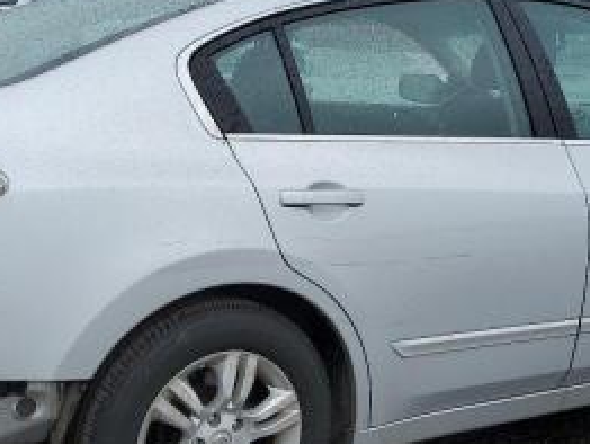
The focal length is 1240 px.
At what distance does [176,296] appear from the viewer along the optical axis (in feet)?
9.93

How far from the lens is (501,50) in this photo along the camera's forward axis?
3810mm

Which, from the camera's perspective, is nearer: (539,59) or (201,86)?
(201,86)

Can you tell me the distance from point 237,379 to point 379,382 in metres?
0.45

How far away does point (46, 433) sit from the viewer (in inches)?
118

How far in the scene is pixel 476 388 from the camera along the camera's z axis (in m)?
3.64

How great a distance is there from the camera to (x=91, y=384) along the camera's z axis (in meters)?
3.02

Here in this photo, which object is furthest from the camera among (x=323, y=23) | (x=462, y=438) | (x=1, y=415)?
(x=462, y=438)

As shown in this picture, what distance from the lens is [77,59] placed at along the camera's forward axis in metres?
3.21

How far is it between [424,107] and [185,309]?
39.1 inches

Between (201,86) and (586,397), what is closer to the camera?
(201,86)

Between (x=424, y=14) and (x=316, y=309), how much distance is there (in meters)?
1.02

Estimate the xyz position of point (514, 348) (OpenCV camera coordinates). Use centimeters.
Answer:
(65, 37, 366)

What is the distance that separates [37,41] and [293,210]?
0.92 meters

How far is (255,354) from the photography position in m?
3.19

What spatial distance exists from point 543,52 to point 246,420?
152cm

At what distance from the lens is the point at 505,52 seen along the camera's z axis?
381 cm

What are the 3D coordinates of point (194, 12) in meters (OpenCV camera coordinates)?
(-0.28, -0.58, 3.43)

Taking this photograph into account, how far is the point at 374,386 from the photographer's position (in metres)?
3.42

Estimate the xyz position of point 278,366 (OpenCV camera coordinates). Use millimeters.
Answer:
(-44, 377, 3234)

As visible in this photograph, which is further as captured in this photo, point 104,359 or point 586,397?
point 586,397

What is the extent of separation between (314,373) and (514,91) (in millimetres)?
1118

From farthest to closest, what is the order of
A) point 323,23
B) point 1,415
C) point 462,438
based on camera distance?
point 462,438
point 323,23
point 1,415
